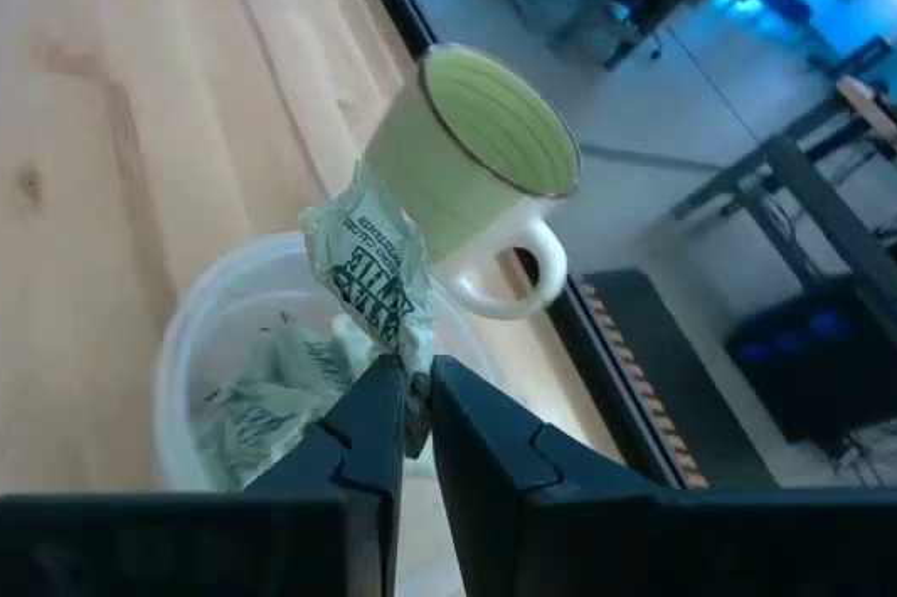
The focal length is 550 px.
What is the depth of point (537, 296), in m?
0.242
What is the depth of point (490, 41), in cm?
276.1
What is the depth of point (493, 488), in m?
0.072
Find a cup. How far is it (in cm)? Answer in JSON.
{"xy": [470, 153], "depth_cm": 20.7}
